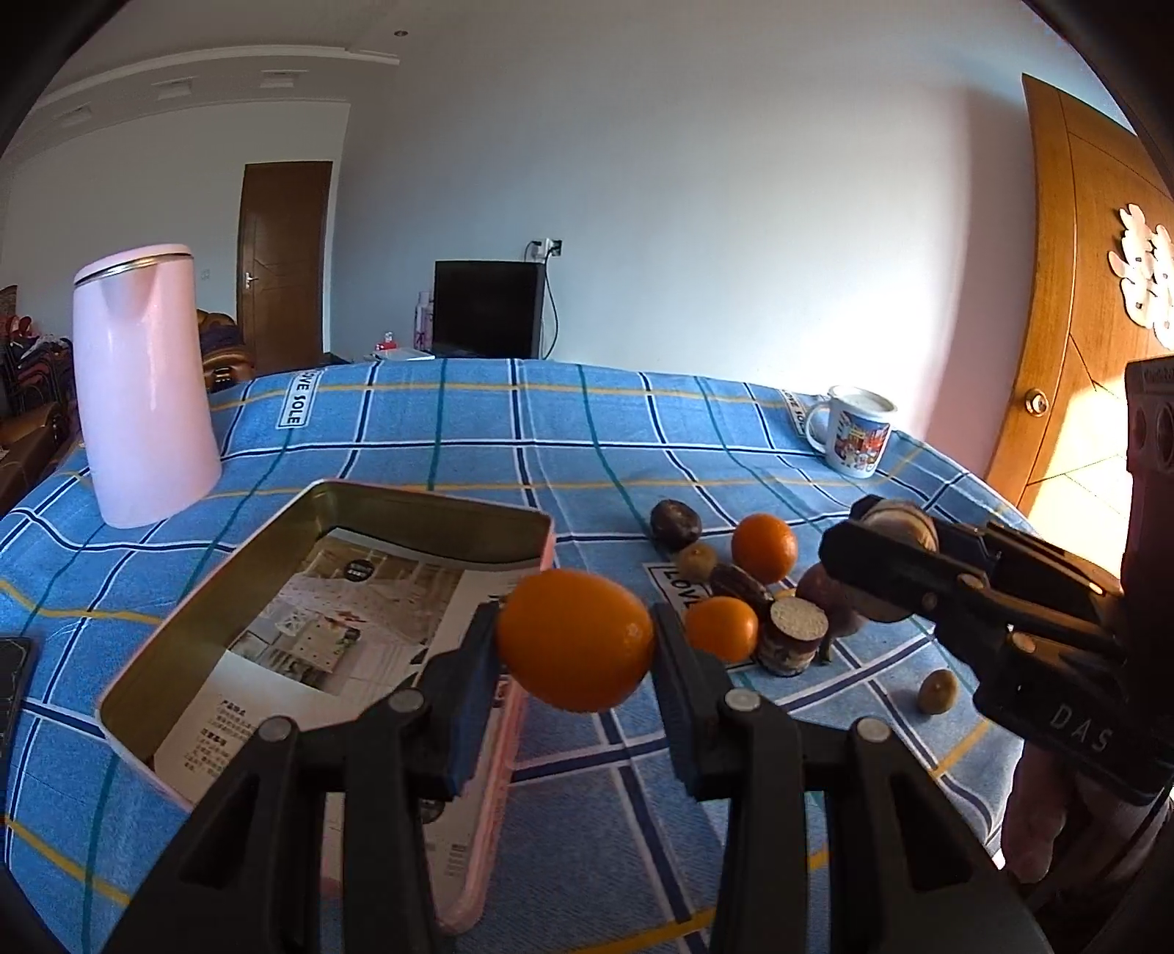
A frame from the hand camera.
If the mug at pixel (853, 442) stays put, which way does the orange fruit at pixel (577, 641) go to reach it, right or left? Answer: right
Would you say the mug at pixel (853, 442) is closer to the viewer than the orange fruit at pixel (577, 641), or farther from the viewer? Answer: farther
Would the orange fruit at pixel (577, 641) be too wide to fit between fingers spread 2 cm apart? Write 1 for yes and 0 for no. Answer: 1
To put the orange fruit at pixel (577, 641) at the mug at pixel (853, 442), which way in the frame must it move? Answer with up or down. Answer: up
